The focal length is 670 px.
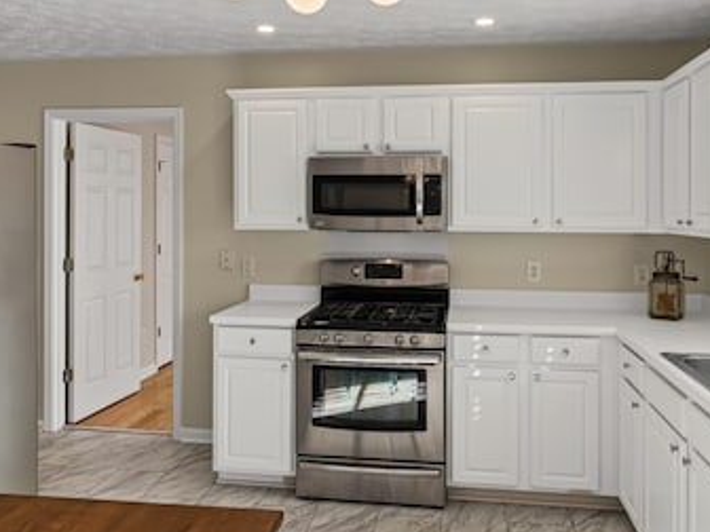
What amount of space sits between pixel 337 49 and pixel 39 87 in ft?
6.58

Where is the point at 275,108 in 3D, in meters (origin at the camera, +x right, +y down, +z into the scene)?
(-0.45, -0.91, 3.79)

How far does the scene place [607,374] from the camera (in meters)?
3.24

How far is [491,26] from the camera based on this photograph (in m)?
3.37

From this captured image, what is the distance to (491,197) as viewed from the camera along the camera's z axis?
3615mm

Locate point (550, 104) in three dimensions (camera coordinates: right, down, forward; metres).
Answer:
(1.06, -0.88, 3.50)

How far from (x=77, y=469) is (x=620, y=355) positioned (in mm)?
3049

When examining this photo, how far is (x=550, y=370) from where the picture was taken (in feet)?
10.8

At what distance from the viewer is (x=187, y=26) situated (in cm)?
349

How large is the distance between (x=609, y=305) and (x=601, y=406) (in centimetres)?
76

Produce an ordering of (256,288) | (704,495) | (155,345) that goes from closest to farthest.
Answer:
(704,495)
(256,288)
(155,345)

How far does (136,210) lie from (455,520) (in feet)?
11.5

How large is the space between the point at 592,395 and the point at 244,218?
212 centimetres

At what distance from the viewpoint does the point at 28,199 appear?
2980 mm

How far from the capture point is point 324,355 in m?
3.46

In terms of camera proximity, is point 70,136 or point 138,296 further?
point 138,296

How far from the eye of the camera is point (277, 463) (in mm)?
3619

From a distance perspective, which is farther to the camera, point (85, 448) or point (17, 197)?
point (85, 448)

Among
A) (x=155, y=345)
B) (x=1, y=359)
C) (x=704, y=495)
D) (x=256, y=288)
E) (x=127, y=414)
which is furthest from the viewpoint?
(x=155, y=345)

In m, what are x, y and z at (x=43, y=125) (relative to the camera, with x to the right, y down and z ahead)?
(-2.02, -0.93, 4.44)

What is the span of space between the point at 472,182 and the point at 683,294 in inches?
50.0

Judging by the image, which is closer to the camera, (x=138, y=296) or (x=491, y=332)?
(x=491, y=332)

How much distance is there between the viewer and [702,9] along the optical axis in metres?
3.03
